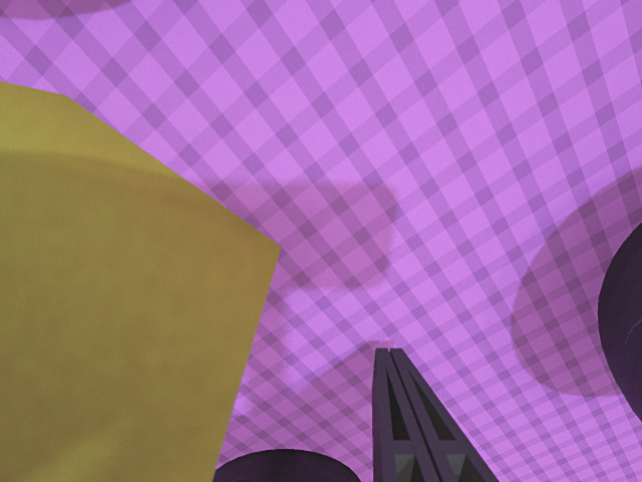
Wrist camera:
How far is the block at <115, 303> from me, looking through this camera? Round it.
3 cm
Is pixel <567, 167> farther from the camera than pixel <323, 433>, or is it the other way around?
Pixel <323, 433>
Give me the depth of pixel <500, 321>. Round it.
8 cm
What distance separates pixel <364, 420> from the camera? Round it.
10 cm
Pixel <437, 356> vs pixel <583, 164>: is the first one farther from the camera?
Yes
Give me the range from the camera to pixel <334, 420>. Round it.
9 cm
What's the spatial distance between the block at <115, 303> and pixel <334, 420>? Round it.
9 cm
